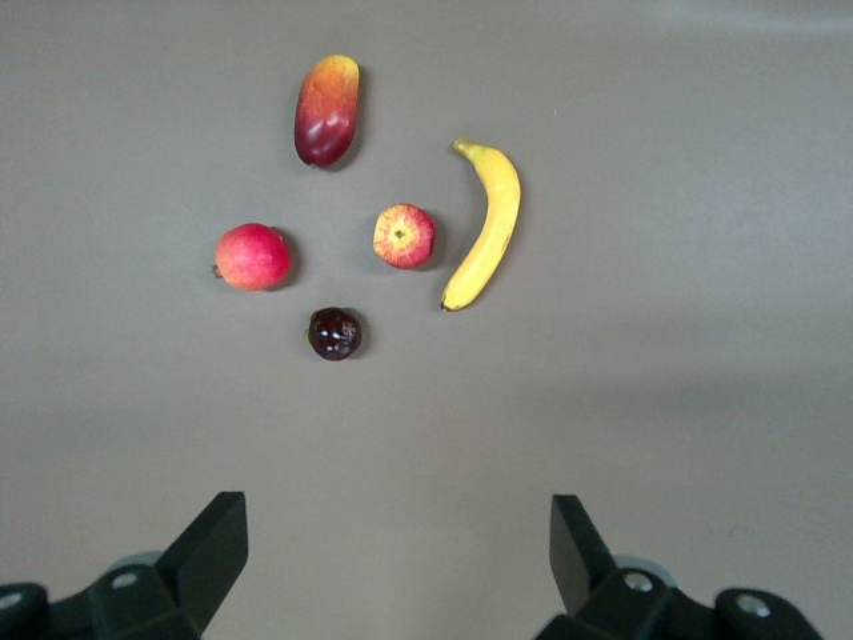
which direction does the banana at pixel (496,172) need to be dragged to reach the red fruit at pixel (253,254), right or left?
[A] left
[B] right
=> [A]
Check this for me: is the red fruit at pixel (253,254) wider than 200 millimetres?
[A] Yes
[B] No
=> [B]
